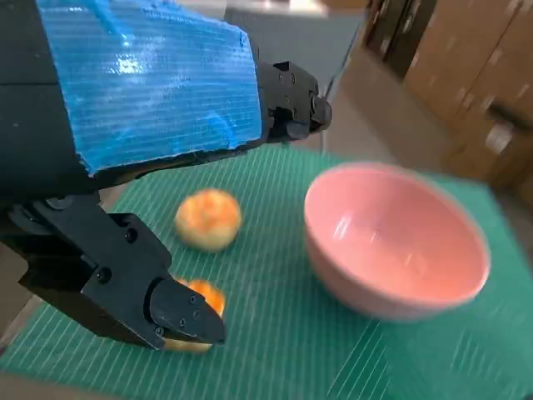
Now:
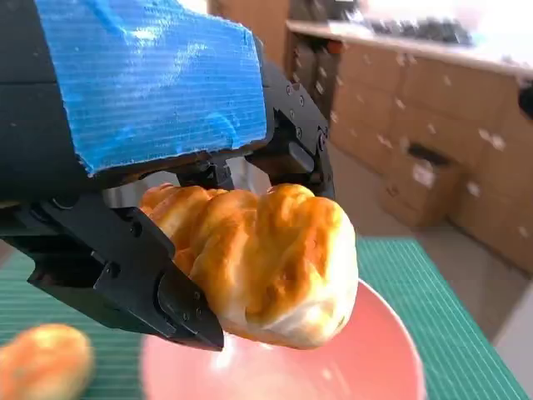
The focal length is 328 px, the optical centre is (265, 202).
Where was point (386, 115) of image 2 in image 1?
[475, 68]
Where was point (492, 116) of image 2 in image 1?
out of view
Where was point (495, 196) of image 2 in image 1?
out of view
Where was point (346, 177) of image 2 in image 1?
[413, 128]
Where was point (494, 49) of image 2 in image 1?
out of view
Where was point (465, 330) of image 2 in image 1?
[521, 271]
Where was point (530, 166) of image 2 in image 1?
out of view
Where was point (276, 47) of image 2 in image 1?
out of view
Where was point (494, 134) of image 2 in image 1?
out of view
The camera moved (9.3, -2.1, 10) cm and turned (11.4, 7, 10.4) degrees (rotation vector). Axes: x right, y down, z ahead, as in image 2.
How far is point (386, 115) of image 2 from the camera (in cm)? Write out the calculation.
In image 1: (475, 68)
Lens distortion: small
Corrected for the turn = (475, 68) rotated by (-11.4, -7, -10.4) degrees = (393, 117)
Disparity in x = 393 - 386 = 7 px, too small to triangulate
Depth ≈ 210.4 cm
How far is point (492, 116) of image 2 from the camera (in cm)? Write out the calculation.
In image 1: out of view, so can't triangulate
Depth ≈ 150.8 cm
